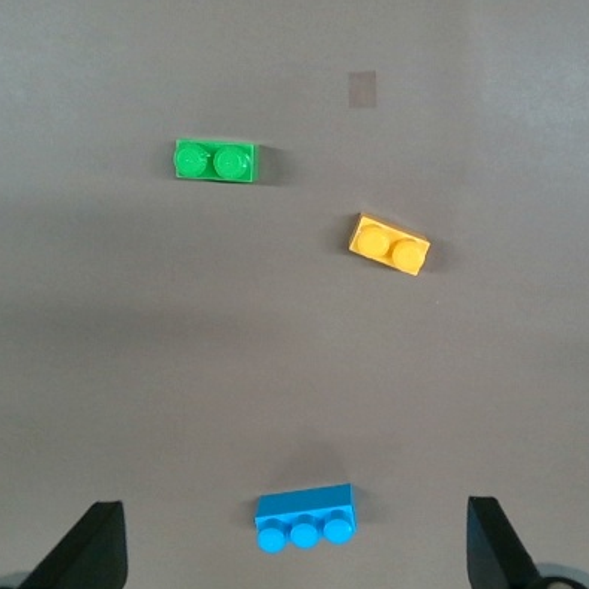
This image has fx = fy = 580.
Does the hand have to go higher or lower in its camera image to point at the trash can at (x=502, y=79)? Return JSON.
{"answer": null}
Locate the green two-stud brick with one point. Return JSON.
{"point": [215, 160]}
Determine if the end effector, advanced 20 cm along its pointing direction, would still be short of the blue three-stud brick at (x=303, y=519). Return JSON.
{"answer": true}
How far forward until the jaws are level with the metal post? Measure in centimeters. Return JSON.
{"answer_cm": null}
